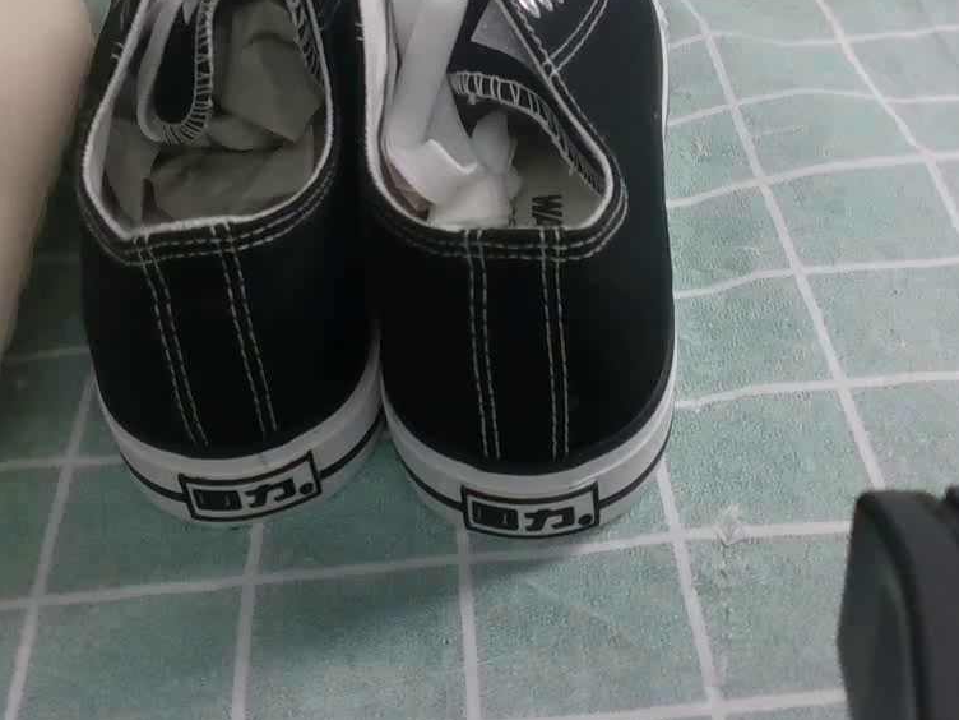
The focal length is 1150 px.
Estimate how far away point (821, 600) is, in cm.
24.8
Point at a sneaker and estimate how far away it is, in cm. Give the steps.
Position in the image: (563, 56)
Endpoints: (364, 203), (662, 188)
Span in the image = √((662 − 364)² + (203 − 188)²) = 298 px
Actual span ≈ 5.5 cm
Depth = focal length × actual span ÷ span in the image = 1150 × 5.5 ÷ 298 = 21.2 cm
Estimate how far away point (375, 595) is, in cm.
25.8
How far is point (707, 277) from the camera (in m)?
0.321
